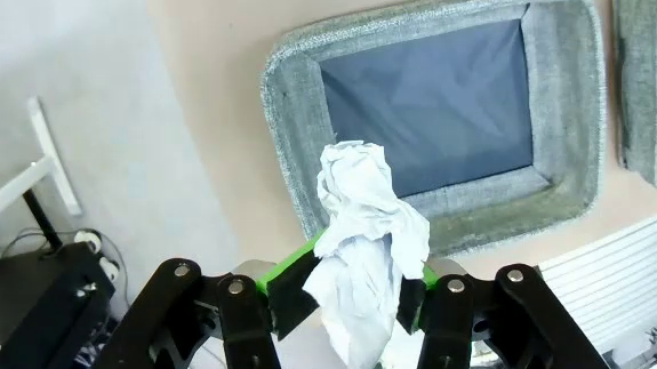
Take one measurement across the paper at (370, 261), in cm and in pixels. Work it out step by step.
Actual span ≈ 3.2 cm
Endpoints: (316, 254), (421, 268)
Apparent span = √((421 − 316)² + (268 − 254)²) = 106 px
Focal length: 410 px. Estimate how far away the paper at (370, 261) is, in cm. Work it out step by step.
Depth = focal length × actual span ÷ apparent span = 410 × 3.2 ÷ 106 = 12.4 cm
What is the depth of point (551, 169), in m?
0.41
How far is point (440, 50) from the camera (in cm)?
37.8
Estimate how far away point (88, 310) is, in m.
1.21
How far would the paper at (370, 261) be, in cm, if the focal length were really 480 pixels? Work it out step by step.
Depth = focal length × actual span ÷ apparent span = 480 × 3.2 ÷ 106 = 14.5 cm
